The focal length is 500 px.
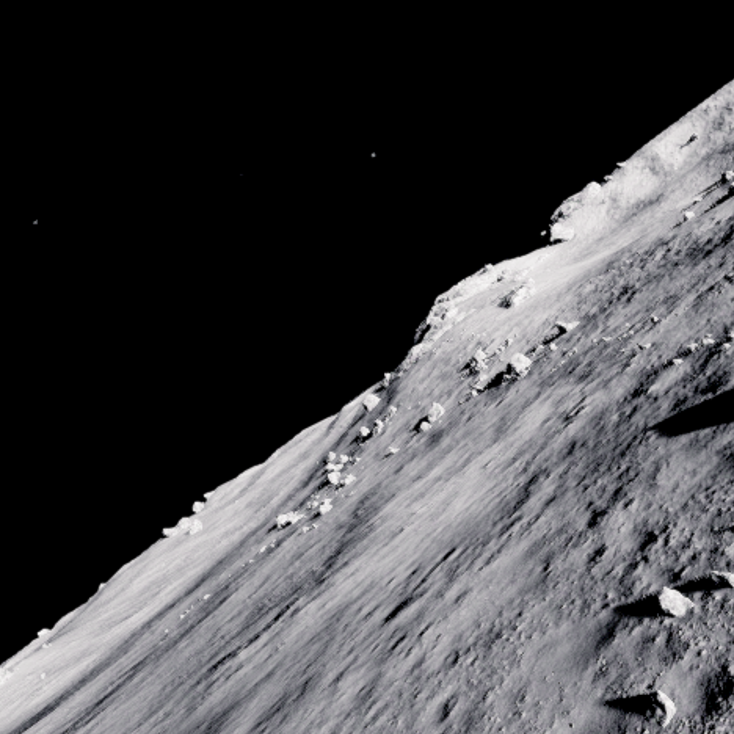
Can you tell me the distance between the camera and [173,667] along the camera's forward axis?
24770mm

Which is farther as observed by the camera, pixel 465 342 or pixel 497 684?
pixel 465 342

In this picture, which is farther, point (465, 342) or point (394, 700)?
point (465, 342)

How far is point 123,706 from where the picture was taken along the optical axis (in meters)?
23.9

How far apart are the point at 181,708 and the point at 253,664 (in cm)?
338

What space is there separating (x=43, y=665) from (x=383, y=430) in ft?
180

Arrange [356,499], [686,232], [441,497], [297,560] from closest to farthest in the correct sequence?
[441,497] → [297,560] → [356,499] → [686,232]

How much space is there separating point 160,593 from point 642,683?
8386 cm

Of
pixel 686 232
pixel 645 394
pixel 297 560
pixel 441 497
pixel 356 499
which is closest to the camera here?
pixel 645 394

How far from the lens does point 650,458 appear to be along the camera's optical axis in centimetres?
1237

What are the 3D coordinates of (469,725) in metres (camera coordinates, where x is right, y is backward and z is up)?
(1.47, -7.73, -5.24)

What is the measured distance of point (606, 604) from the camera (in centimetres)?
831

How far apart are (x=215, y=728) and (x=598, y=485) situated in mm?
12128

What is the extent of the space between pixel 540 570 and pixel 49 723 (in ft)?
127

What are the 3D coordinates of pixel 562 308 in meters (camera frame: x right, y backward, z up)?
(21.63, -57.17, 6.63)

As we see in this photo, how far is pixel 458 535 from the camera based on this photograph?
16.1 m

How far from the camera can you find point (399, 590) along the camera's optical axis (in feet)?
48.8

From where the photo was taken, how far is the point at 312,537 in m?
34.2

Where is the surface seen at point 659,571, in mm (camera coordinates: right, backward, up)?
(4494, -8218, -3152)

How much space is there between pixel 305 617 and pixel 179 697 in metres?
6.06

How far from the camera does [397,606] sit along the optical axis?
1383cm

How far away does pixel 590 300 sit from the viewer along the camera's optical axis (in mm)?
50030

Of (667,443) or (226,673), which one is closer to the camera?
(667,443)
